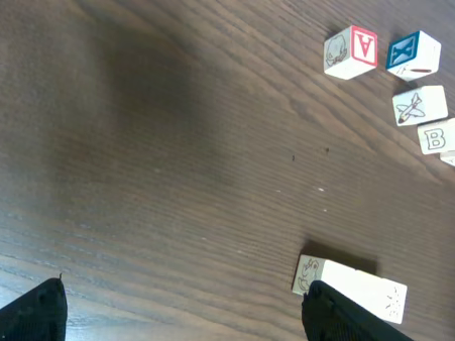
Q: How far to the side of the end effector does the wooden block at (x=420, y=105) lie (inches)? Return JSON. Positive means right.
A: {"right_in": 8.4}
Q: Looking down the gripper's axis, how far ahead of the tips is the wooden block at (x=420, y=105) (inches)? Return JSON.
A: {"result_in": 9.0}
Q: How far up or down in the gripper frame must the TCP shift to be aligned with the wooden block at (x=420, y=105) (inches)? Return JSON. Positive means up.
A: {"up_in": 0.2}
